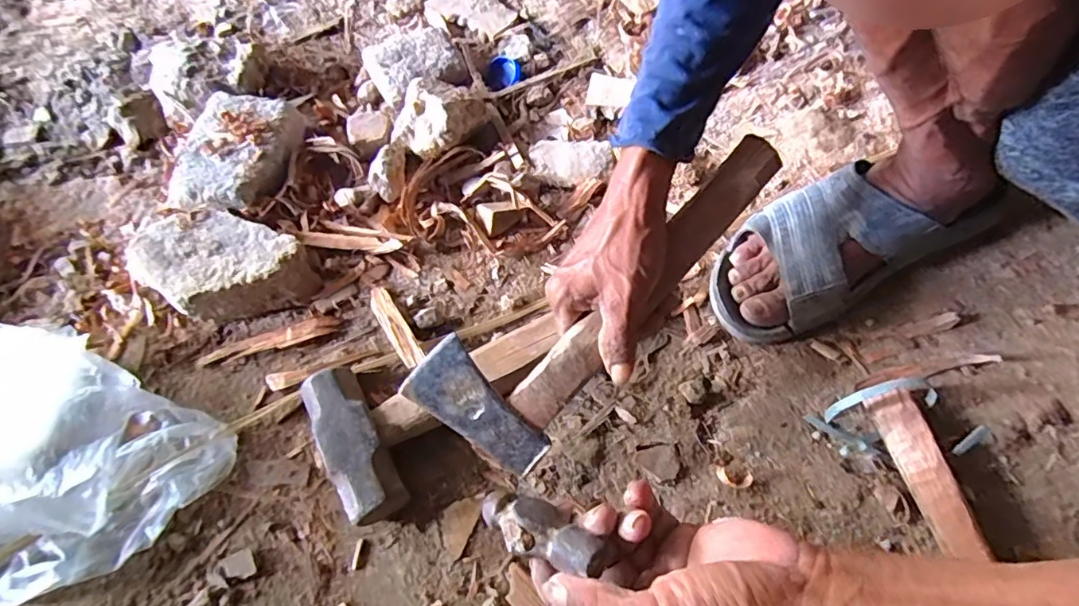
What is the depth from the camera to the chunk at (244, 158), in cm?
57.9
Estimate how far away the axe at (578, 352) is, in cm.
38.1
